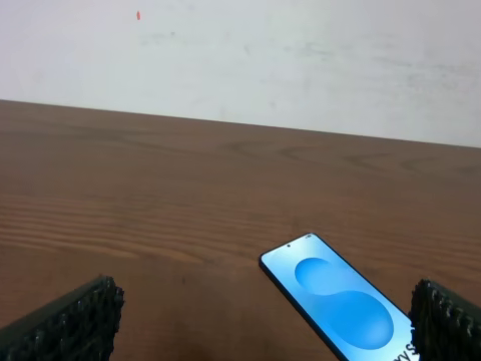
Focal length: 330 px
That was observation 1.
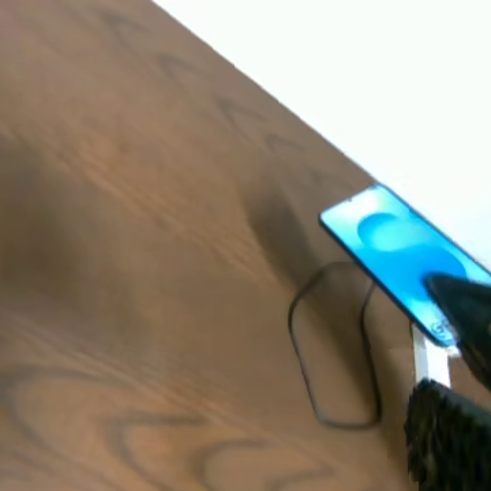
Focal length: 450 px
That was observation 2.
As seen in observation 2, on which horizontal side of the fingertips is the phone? right
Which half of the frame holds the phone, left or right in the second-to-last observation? right
